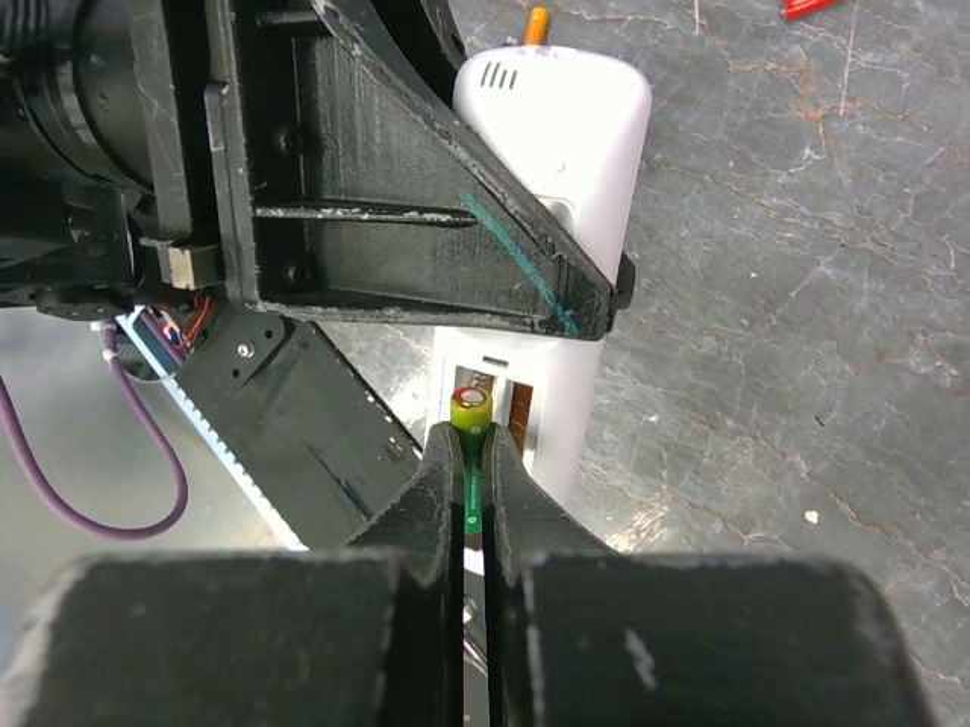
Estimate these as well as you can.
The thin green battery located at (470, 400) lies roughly 1.7 centimeters from the fingertips.
